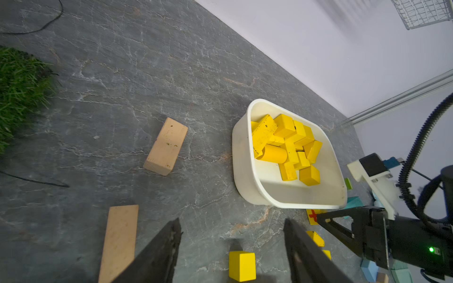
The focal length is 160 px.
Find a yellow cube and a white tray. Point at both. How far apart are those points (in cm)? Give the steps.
Yellow cube: pixel (242, 265), depth: about 18.9 cm
White tray: pixel (238, 159), depth: about 24.3 cm
Gap across the image: about 11.2 cm
Depth gap = 24.3 - 18.9 = 5.4 cm
Total distance = sqrt(gap across the image^2 + depth gap^2) = sqrt(11.2^2 + 5.4^2) = 12.4 cm
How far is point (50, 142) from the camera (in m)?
0.157
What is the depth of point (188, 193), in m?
0.212
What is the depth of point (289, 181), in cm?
32.9
